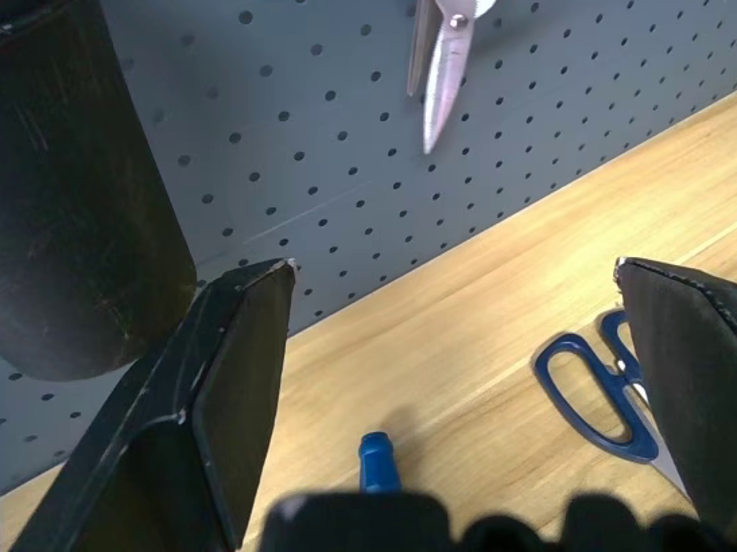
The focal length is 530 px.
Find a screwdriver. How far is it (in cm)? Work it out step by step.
Pixel: (376, 457)
Edge pixels: (359, 461), (395, 461)
Span in the image = 395 - 359 = 36 px
Physical span ≈ 2.0 cm
Distance from the camera = focal length * physical span / span in the image = 530 * 2.0 / 36 = 29.4 cm
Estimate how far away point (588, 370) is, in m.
0.307
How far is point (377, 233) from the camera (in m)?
0.333
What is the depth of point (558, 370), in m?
0.310
